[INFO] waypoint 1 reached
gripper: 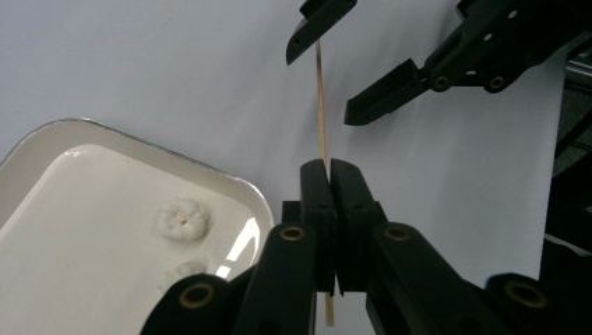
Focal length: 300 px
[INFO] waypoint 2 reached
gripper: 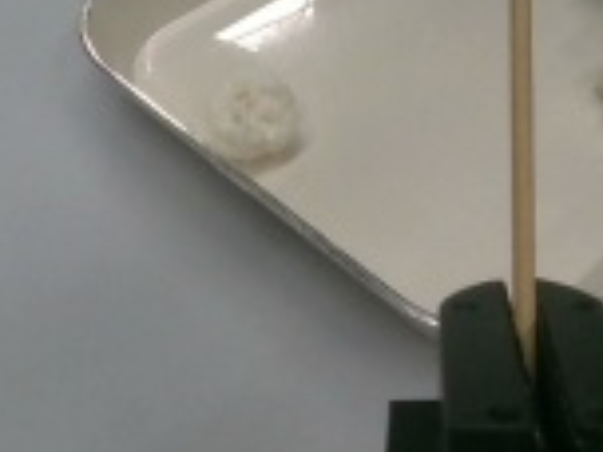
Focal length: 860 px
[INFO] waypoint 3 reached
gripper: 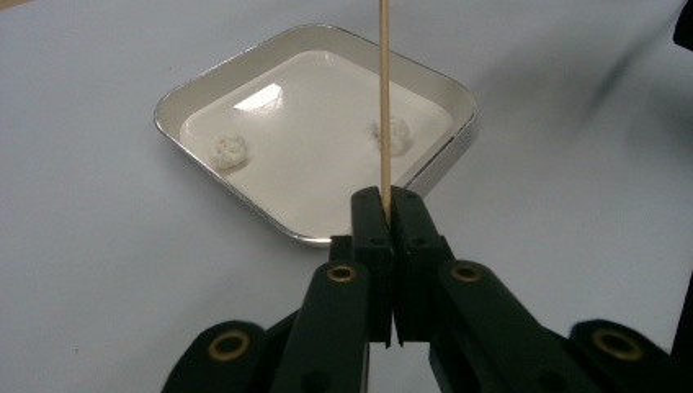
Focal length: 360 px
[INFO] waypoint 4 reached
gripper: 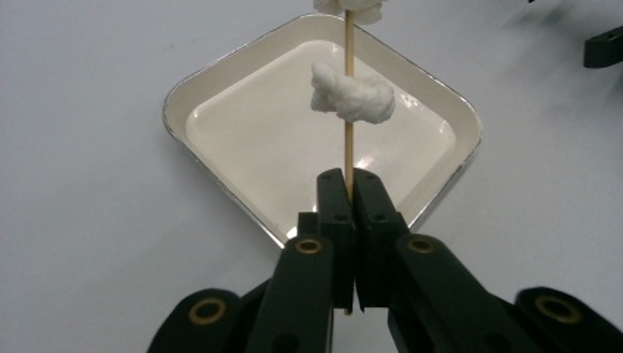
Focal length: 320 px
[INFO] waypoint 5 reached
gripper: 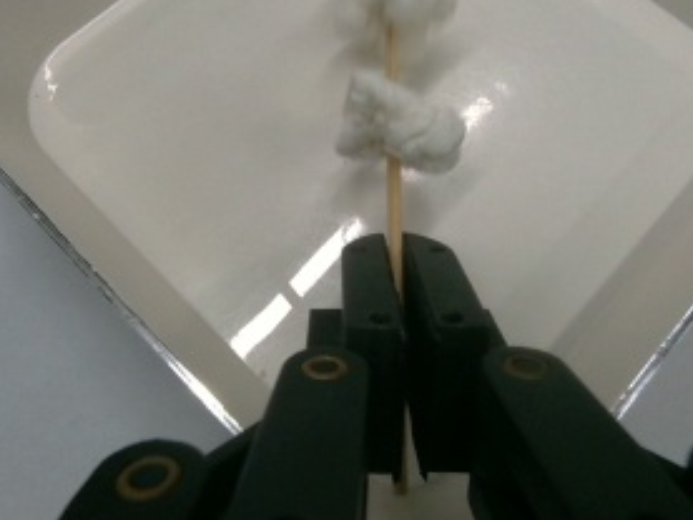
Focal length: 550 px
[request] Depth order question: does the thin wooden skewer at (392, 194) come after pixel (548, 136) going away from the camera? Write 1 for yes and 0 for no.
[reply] 0
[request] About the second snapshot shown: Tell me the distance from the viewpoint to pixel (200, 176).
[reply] About 8.3 in.
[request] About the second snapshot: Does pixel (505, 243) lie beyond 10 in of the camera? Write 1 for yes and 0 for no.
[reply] 0
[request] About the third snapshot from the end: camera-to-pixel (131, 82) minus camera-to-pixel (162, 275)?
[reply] Roughly 3.4 in.
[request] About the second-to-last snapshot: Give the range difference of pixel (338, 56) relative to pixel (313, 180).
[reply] 2.1 in more distance.
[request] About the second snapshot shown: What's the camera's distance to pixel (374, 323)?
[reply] 7.1 in.
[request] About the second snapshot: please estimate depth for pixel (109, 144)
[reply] It's roughly 8.6 in from the lens.
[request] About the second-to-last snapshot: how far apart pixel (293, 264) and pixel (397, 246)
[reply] They're about 0.9 in apart.
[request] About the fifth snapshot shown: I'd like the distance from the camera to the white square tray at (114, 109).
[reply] 4.9 in or so.
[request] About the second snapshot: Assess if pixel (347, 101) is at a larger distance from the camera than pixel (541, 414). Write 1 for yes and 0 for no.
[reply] 1
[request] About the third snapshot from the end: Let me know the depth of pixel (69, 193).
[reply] It's roughly 7.4 in from the lens.
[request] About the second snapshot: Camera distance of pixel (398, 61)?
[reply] It's about 9.0 in away.
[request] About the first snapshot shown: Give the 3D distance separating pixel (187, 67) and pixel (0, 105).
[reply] I get 4.7 in.
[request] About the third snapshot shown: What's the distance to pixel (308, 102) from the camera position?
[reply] Roughly 9.3 in.
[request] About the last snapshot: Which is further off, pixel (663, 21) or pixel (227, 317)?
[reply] Pixel (663, 21) is more distant.
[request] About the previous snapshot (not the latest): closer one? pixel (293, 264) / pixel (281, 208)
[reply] I'd say pixel (293, 264).
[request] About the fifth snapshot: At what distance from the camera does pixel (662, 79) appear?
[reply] 5.2 in, roughly.
